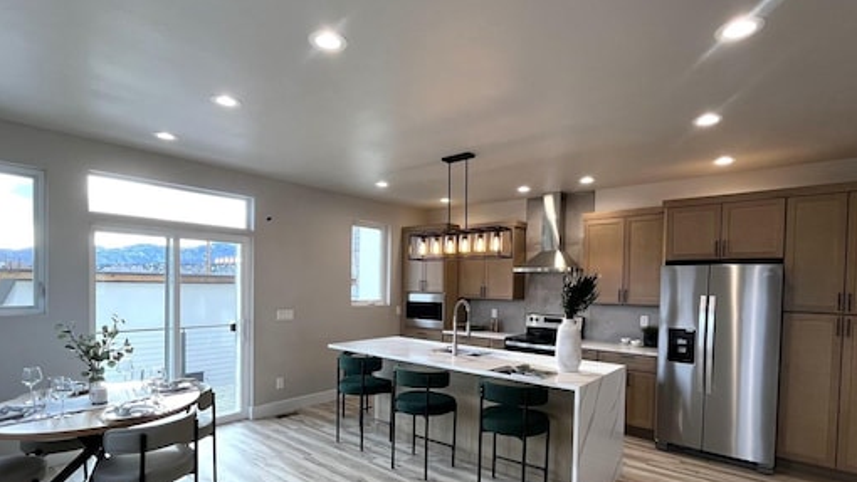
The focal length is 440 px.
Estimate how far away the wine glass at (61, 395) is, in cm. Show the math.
Edges: (63, 375), (59, 415)
Physical size ~ 27.3 cm
Apparent size = sqrt((63 - 59)**2 + (415 - 375)**2) = 40 px
Distance = focal length * physical size / apparent size = 440 * 27.3 / 40 = 300.3 cm
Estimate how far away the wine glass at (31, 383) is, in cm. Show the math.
Edges: (33, 365), (33, 406)
Physical size ~ 26.6 cm
Apparent size = 406 - 365 = 41 px
Distance = focal length * physical size / apparent size = 440 * 26.6 / 41 = 285.5 cm
